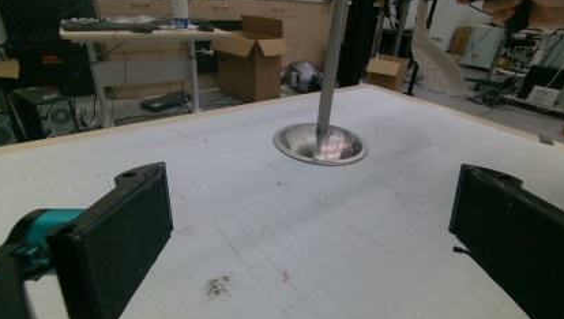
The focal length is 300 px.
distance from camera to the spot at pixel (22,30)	215.2 cm
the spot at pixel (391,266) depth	26.6 cm
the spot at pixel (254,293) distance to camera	23.3 cm
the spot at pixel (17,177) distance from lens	34.3 cm
